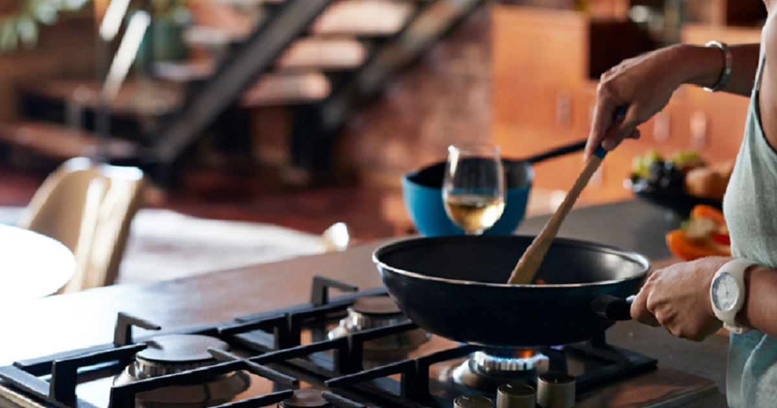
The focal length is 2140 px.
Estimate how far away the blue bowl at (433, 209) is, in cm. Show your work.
Edges: (402, 193), (530, 190)
Physical span ≈ 17.2 cm
Span in the image = √((530 - 402)² + (193 - 190)²) = 128 px
Depth = focal length · physical span / span in the image = 2140 · 17.2 / 128 = 287.6 cm
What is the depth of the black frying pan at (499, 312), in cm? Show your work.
Edges: (377, 270), (649, 270)
Physical span ≈ 28.1 cm
Span in the image = 649 - 377 = 272 px
Depth = focal length · physical span / span in the image = 2140 · 28.1 / 272 = 221.1 cm
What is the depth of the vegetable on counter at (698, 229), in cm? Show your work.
Edges: (665, 237), (730, 237)
Physical span ≈ 8.5 cm
Span in the image = 730 - 665 = 65 px
Depth = focal length · physical span / span in the image = 2140 · 8.5 / 65 = 279.8 cm
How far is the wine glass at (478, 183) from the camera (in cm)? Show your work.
Edges: (474, 143), (474, 235)
Physical span ≈ 11.5 cm
Span in the image = 235 - 143 = 92 px
Depth = focal length · physical span / span in the image = 2140 · 11.5 / 92 = 267.5 cm
